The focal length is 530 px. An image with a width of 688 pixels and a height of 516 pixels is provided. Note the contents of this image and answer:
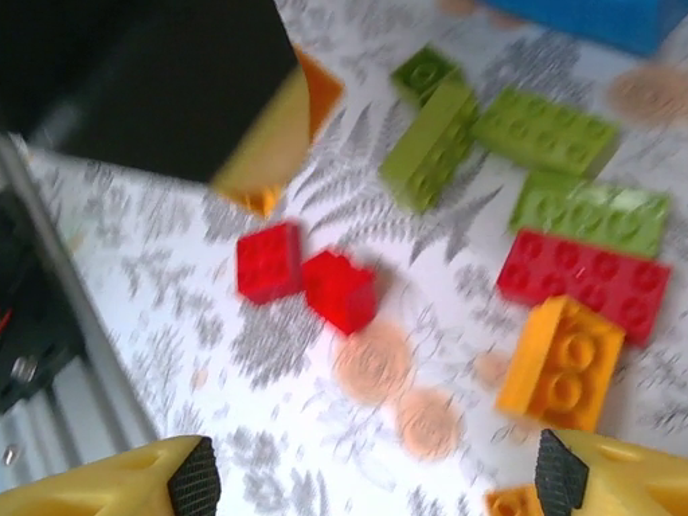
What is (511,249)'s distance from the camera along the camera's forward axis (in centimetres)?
23.2

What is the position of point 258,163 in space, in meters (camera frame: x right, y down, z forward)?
(-0.021, -0.023, 0.129)

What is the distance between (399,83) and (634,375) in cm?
19.4

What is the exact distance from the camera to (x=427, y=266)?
0.27 meters

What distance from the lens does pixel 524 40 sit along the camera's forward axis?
0.31m

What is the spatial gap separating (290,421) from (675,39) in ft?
0.92

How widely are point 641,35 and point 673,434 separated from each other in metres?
0.18

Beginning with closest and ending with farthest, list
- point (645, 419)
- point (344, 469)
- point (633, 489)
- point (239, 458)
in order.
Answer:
point (633, 489)
point (645, 419)
point (344, 469)
point (239, 458)

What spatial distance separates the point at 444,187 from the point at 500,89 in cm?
7.2

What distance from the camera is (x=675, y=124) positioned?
0.804ft

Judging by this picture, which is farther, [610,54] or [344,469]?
[610,54]

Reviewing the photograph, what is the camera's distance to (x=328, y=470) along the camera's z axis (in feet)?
0.79

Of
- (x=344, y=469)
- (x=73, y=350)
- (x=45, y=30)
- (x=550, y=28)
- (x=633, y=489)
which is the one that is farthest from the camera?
(x=73, y=350)

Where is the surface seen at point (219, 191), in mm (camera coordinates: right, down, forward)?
(-29, -16, 125)

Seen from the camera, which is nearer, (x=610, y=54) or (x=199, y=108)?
(x=199, y=108)

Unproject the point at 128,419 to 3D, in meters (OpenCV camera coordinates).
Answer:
(-0.121, 0.091, 0.299)

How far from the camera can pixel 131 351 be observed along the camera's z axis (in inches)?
12.64

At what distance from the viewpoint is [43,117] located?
0.10 m

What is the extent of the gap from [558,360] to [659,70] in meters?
0.17

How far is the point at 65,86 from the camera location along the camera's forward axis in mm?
99

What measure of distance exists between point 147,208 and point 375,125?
6.81 inches

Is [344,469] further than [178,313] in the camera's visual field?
No

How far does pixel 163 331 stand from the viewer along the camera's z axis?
31.8cm
